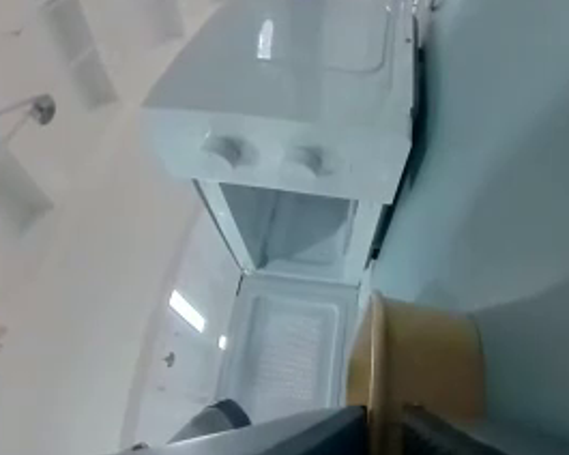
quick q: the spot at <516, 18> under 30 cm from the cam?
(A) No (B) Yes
B

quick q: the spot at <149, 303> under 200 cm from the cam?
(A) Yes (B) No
B

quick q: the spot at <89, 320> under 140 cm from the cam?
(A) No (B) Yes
A

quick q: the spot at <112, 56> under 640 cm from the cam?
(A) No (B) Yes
B

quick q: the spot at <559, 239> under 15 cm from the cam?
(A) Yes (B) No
A

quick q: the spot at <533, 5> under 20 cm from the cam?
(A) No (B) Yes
B

